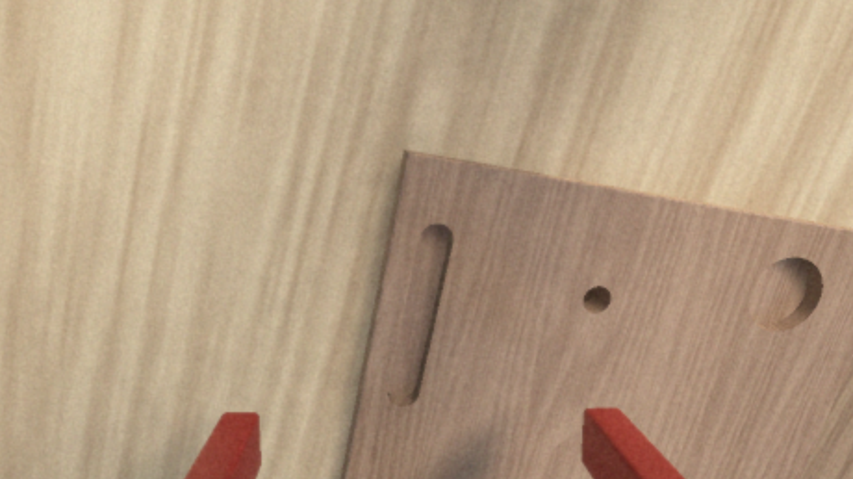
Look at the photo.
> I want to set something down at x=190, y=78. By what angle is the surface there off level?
0 deg
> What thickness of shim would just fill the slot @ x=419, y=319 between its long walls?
1.0 cm
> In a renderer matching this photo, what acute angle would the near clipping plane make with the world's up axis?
70 deg
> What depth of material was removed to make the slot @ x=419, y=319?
0.5 cm
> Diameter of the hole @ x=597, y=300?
0.9 cm
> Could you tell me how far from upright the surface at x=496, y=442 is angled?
90 deg
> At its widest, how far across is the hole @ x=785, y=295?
2.5 cm
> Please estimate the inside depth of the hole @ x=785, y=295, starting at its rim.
0.5 cm
